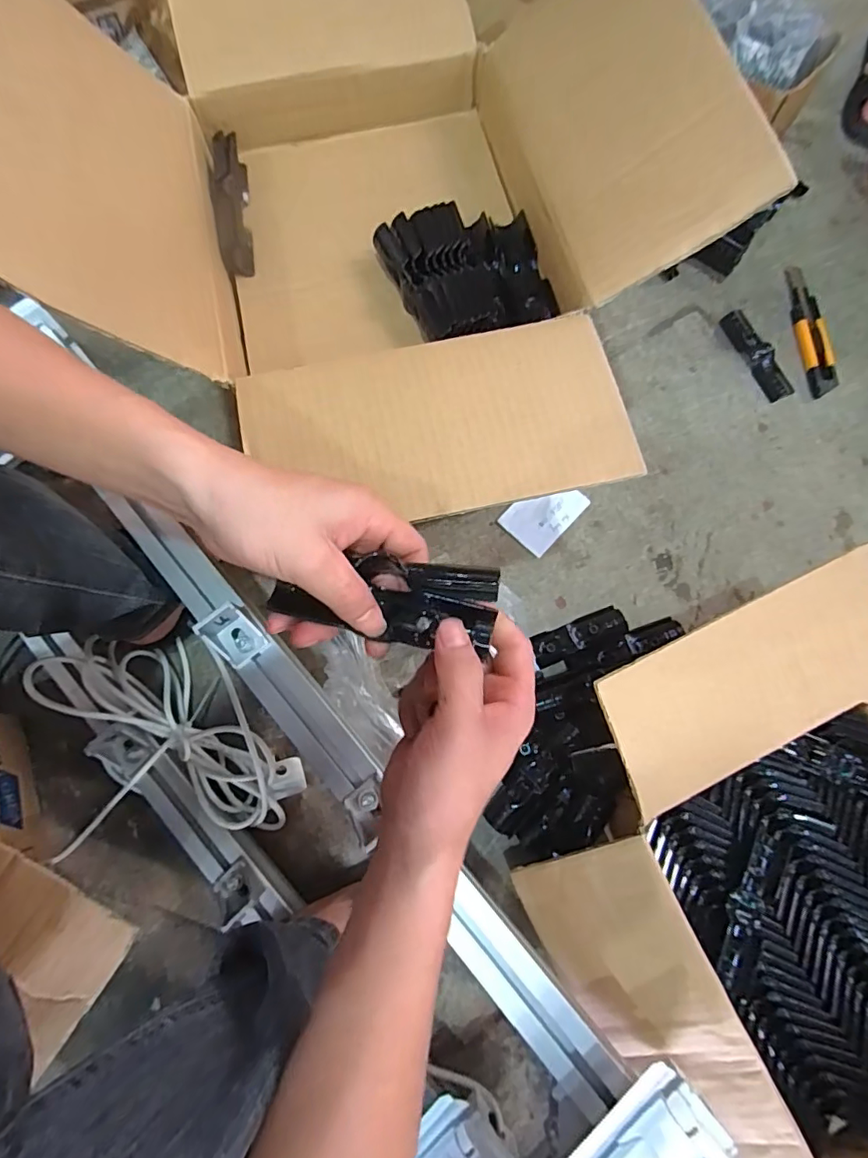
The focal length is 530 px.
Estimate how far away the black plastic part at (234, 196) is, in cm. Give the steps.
Edges: (225, 133), (235, 279)
Actual size parallel to the image plane ≈ 13.4 cm
Size in the image = √((235 − 225)² + (279 − 133)²) = 146 px
Distance from the camera = focal length × actual size ÷ size in the image = 530 × 13.4 ÷ 146 = 48.6 cm
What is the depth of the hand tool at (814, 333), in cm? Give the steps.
Edges: (792, 267), (827, 393)
Actual size parallel to the image plane ≈ 17.1 cm
Size in the image = √((827 − 792)² + (393 − 267)²) = 131 px
Distance from the camera = focal length × actual size ÷ size in the image = 530 × 17.1 ÷ 131 = 69.2 cm
